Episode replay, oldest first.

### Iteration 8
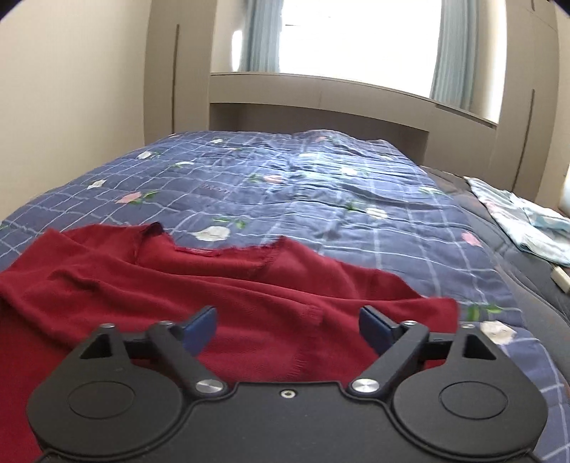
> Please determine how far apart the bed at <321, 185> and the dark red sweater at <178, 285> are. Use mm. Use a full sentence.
The Euclidean distance from the bed at <321, 185> to the dark red sweater at <178, 285> measures 347 mm.
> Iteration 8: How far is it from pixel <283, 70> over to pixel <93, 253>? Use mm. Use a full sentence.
Pixel <283, 70> and pixel <93, 253> sit about 1976 mm from each other.

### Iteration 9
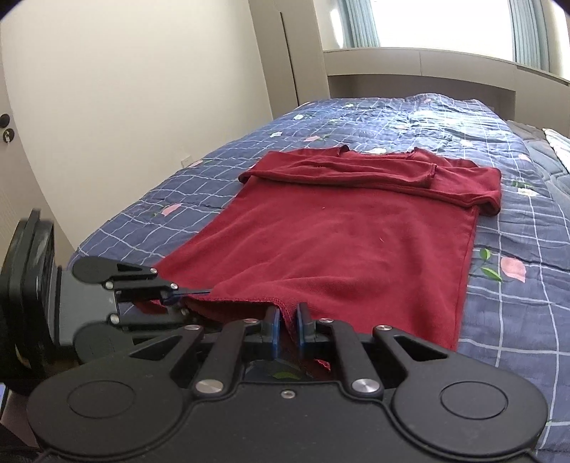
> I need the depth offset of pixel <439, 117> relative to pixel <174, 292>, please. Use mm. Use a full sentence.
Behind pixel <174, 292>, at a greater camera distance, sits pixel <439, 117>, by 553 mm.
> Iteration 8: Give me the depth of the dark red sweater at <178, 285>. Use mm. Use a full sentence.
The camera is separated from the dark red sweater at <178, 285> by 218 mm.
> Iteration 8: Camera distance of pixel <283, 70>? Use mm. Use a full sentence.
The depth of pixel <283, 70> is 1697 mm.

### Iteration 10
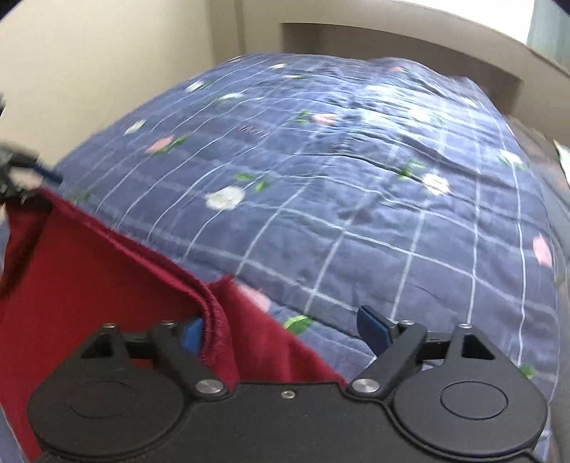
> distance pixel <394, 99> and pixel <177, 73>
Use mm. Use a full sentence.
The direct distance between pixel <394, 99> and pixel <177, 73> works out to 1465 mm.
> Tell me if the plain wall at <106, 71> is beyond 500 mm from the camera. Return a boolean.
True
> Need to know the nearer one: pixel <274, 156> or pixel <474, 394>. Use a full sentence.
Between pixel <274, 156> and pixel <474, 394>, the lens is nearest to pixel <474, 394>.
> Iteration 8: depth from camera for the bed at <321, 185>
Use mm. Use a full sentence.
The range from the camera to the bed at <321, 185> is 490 mm.
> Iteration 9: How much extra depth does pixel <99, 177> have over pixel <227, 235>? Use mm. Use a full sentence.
Subtracting the depth of pixel <227, 235> from that of pixel <99, 177> gives 667 mm.
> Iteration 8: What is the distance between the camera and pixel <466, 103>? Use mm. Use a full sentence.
Pixel <466, 103> sits 1498 mm from the camera.
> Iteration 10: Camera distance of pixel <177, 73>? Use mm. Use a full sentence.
The z-distance from the camera to pixel <177, 73> is 1323 mm.
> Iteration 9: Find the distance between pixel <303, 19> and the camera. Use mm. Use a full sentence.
From where the picture was taken, pixel <303, 19> is about 1421 mm away.
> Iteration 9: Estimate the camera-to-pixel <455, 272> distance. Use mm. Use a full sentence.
Pixel <455, 272> sits 241 mm from the camera.
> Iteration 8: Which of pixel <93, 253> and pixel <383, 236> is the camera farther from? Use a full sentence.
Given pixel <93, 253> and pixel <383, 236>, the farther one from the lens is pixel <383, 236>.
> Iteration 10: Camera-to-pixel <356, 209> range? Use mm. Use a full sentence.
Along the camera's viewing axis, pixel <356, 209> is 273 mm out.
